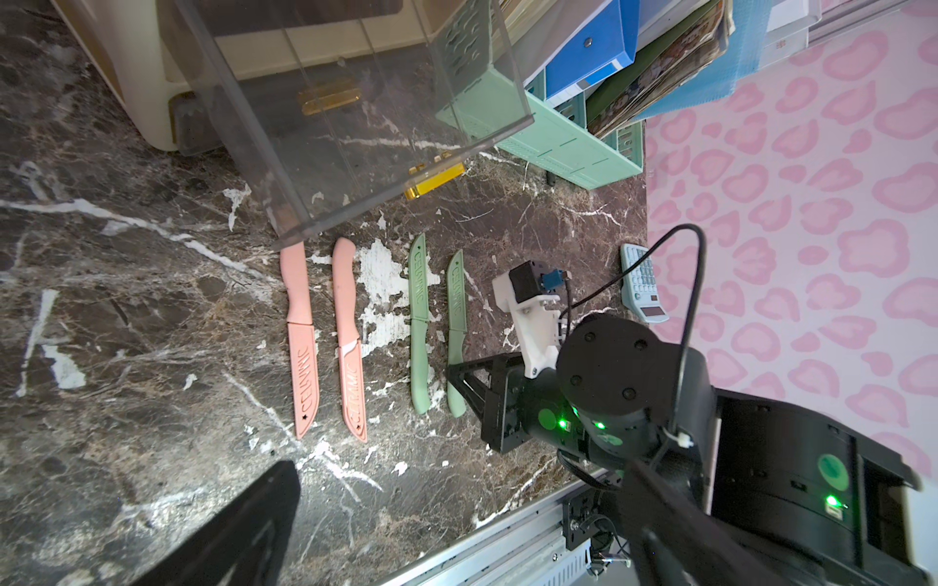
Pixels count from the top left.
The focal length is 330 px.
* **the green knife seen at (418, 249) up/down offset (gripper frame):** Down: 0.03m
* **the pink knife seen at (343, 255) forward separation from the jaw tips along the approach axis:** 0.21m
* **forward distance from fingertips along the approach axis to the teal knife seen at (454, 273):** 0.28m
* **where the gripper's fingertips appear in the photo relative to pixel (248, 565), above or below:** Above
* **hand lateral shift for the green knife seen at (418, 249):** Left: 0.04m
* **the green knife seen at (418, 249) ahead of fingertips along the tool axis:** 0.26m
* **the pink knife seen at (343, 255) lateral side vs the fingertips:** Left
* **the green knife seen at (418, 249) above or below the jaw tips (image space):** Above
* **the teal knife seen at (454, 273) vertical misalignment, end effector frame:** Down: 0.06m
